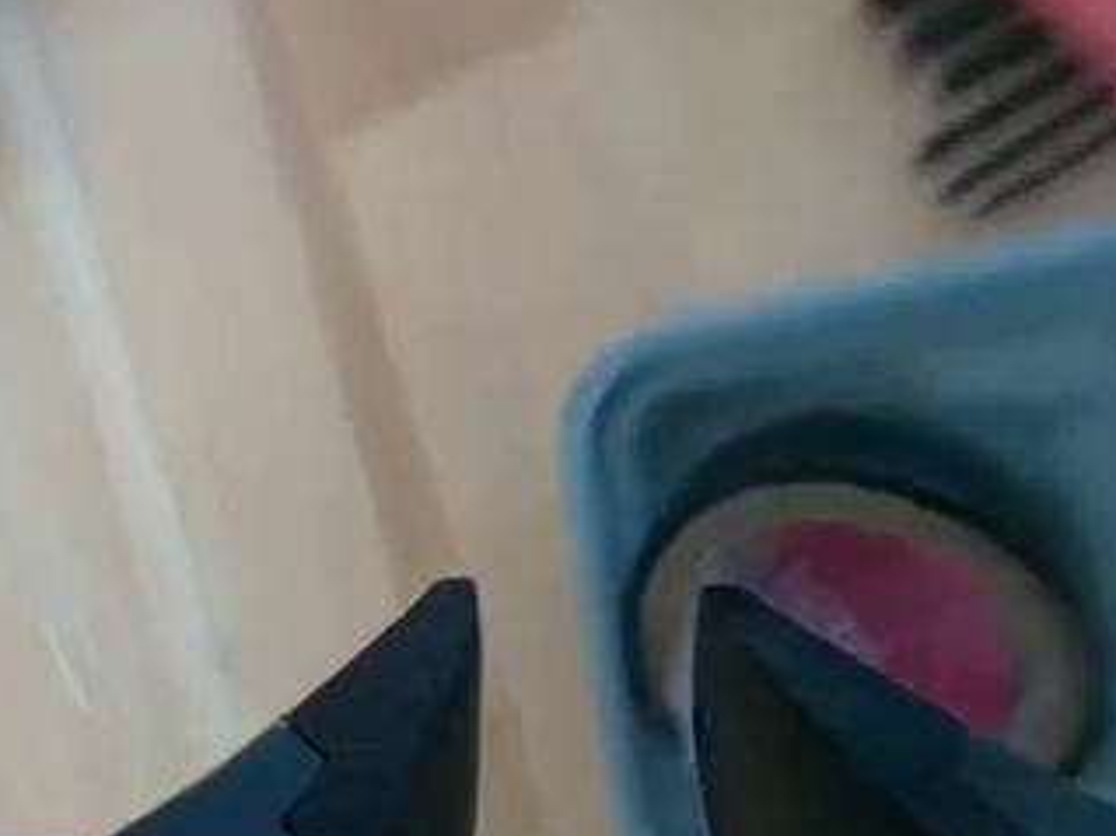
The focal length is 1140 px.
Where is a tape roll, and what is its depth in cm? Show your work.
Position in the image: (851, 515)
Endpoints: (640, 563), (1079, 605)
Apparent span = √((1079 − 640)² + (605 − 563)²) = 441 px
Real span ≈ 4.2 cm
Distance from the camera = focal length × real span ÷ apparent span = 1140 × 4.2 ÷ 441 = 10.9 cm
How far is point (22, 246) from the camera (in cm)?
19.0
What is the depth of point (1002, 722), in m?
0.11
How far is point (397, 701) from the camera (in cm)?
8.0
